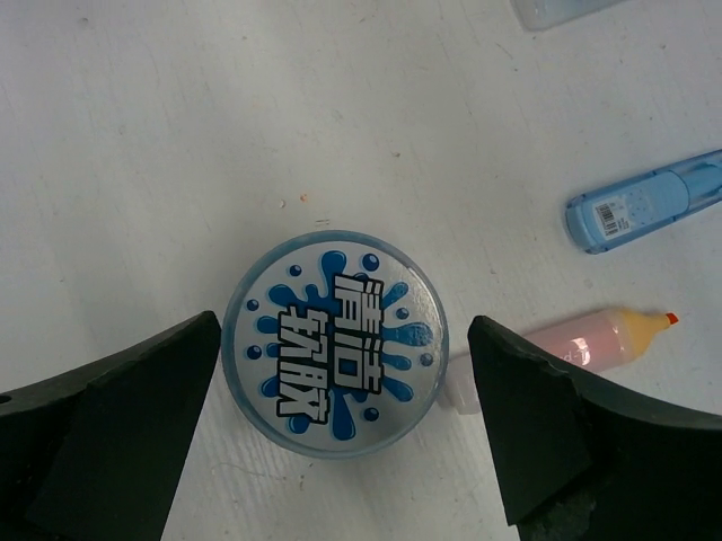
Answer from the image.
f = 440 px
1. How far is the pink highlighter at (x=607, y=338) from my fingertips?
11.4 cm
